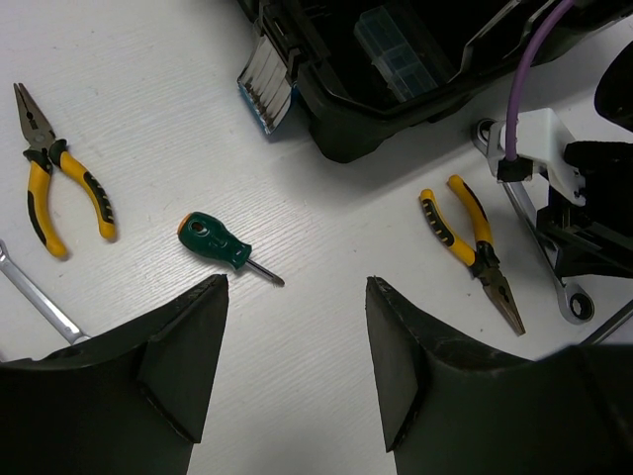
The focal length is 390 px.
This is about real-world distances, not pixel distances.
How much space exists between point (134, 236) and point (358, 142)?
20.7 cm

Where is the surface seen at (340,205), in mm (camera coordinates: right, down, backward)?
(30, -34, -372)

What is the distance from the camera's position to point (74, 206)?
0.325 meters

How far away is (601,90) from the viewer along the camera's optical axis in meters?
0.229

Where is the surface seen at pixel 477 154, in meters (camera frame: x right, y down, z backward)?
(0.182, -0.093, -0.417)

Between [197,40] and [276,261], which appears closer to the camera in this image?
[276,261]

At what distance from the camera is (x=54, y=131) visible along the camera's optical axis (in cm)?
33.8

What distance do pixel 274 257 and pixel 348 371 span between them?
118 millimetres

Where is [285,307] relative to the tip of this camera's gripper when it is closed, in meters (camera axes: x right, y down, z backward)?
(-0.015, 0.040, -0.188)

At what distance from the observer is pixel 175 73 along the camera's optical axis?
37.4 centimetres

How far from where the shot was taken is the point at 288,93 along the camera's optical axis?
1.063ft

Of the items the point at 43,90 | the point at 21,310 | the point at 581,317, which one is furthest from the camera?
the point at 581,317

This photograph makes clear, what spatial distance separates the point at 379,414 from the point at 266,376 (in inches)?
4.01

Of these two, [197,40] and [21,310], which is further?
[197,40]

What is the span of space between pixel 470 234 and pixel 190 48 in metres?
0.336

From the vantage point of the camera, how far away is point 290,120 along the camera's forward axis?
38.4cm

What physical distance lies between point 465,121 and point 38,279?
43.8 cm

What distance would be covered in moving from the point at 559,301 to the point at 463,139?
0.637ft

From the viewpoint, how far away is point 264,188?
362 mm

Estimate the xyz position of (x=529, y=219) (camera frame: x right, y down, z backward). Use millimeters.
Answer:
(232, -23, -405)

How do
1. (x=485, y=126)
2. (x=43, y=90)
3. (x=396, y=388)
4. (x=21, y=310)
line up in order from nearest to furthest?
(x=396, y=388) < (x=21, y=310) < (x=43, y=90) < (x=485, y=126)

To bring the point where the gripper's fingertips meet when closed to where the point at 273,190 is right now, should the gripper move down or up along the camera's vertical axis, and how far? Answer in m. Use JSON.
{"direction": "up", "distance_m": 0.064}

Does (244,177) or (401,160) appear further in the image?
(401,160)

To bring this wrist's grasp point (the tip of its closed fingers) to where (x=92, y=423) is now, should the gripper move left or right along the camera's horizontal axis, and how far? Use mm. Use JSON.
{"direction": "left", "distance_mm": 28}

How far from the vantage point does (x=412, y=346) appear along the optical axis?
0.079 metres

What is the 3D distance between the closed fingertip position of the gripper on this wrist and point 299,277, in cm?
19.8

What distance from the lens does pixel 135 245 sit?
12.88 inches
